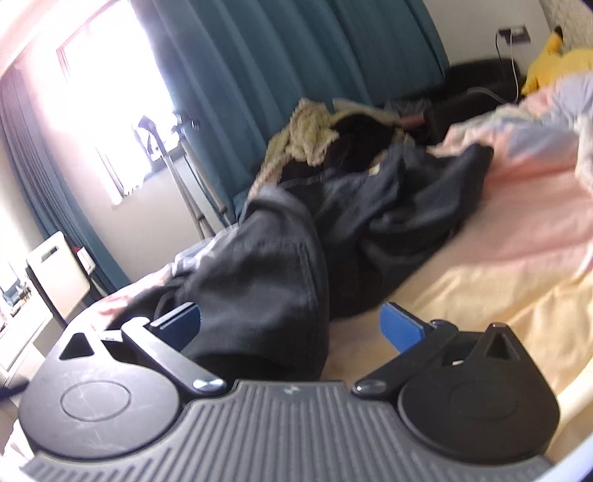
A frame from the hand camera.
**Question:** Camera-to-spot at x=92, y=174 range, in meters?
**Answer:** 1.49m.

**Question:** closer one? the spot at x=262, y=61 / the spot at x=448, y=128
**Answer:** The spot at x=448, y=128 is closest.

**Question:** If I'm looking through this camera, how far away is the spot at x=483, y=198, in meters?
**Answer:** About 0.31m from the camera.

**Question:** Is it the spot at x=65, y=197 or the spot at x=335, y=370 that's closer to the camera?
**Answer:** I'd say the spot at x=335, y=370.

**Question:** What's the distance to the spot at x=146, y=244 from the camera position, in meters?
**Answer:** Around 1.71m.

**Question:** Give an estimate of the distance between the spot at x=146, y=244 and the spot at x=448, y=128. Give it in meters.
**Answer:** I'd say 1.84m.

